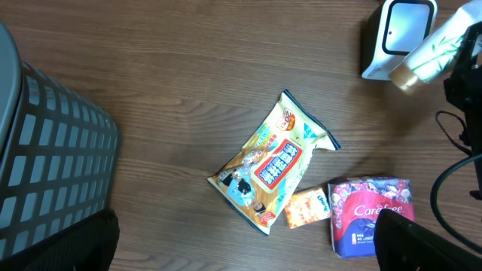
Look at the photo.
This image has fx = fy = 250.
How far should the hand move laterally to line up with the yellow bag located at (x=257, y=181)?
2.5 centimeters to the right
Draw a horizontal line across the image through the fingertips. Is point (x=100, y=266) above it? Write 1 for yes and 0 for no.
0
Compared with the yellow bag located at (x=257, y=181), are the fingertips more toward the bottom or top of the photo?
bottom
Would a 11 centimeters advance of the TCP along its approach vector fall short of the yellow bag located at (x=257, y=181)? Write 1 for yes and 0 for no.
1
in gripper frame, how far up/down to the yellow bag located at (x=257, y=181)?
17.5 centimeters down
